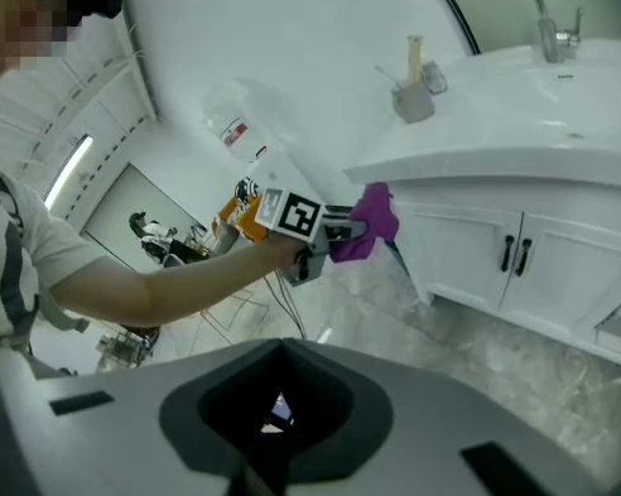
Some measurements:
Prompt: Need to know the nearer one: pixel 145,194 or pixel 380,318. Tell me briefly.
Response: Pretty sure it's pixel 380,318.

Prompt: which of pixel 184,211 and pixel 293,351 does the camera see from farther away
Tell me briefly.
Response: Pixel 184,211 is further.

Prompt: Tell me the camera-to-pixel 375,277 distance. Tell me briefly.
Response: 44.4 inches or so.

